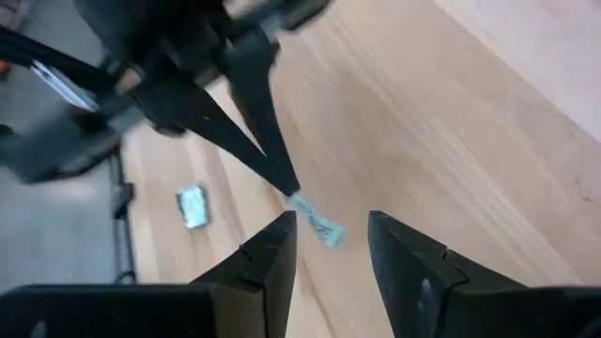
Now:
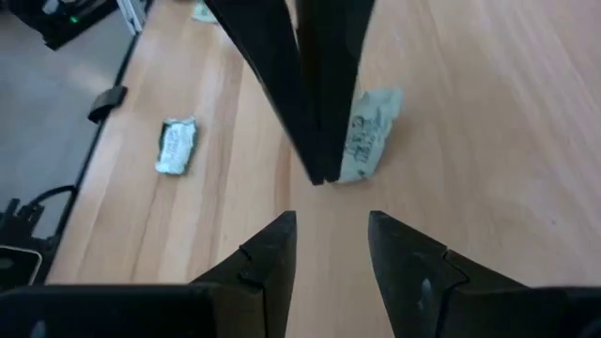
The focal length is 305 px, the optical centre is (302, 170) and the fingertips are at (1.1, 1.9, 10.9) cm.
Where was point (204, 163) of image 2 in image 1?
[218, 209]
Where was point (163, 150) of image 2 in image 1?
[185, 213]
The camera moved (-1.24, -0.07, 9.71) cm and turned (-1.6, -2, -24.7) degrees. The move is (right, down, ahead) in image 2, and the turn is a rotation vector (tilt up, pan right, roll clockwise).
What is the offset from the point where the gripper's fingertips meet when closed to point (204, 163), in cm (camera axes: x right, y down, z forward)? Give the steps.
Same point in image 1: (218, 209)
Lens distortion: small
Without the rotation = (218, 209) rotated by (1.6, 2, 24.7) degrees = (222, 164)
Shift in x = 222 − 204 = 18 px
Pixels from centre = 222 − 302 = -80 px
Depth = (focal length × move right − pixels from centre × move ahead) / shift = (305 × (-1.24) − (-80) × 9.71) / 18 = (-378.2 − (-776.8)) / 18 = 398.6 / 18 = 22.1 cm
Right of the camera = (x − centre x) × depth / focal length = (204 − 302) × 22.1 / 305 = -7.1 cm
Down from the camera = (y − centre y) × depth / focal length = (163 − 170) × 22.1 / 305 = -0.5 cm
Offset = (right, down, depth) − fingertips = (-7.1, -0.5, 22.1) − (1.1, 1.9, 10.9) = (-8.2, -2.4, 11.2) cm
Is that point where the fingertips would close? no
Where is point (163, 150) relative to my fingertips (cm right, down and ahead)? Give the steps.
Same point in image 1: (185, 213)
Lens distortion: small
Without the rotation = (185, 213) rotated by (1.6, 2, 24.7) degrees = (192, 154)
Shift in x = 192 − 163 = 29 px
Pixels from centre = 192 − 302 = -110 px
Depth = (focal length × move right − pixels from centre × move ahead) / shift = (305 × (-1.24) − (-110) × 9.71) / 29 = (-378.2 − (-1068.1)) / 29 = 689.9 / 29 = 23.8 cm
Right of the camera = (x − centre x) × depth / focal length = (163 − 302) × 23.8 / 305 = -10.8 cm
Down from the camera = (y − centre y) × depth / focal length = (150 − 170) × 23.8 / 305 = -1.6 cm
Offset = (right, down, depth) − fingertips = (-10.8, -1.6, 23.8) − (1.1, 1.9, 10.9) = (-11.9, -3.5, 12.9) cm
Is that point where the fingertips would close? no
